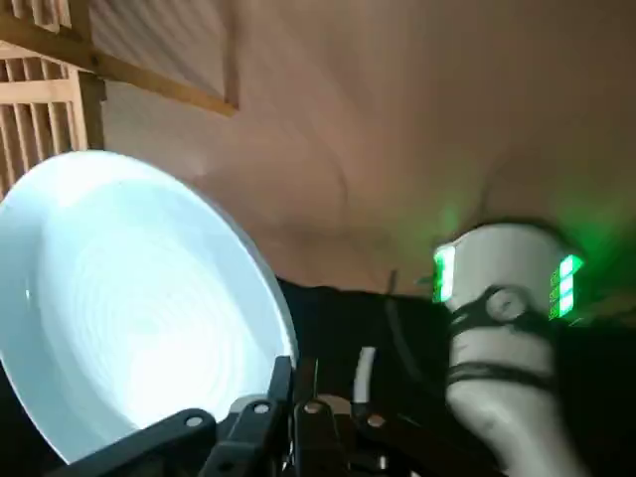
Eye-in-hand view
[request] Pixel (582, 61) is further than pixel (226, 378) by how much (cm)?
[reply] 14.6 cm
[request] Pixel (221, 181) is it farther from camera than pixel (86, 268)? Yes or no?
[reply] Yes
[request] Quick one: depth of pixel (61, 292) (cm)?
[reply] 20.0 cm
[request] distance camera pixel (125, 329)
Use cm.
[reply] 19.3 cm
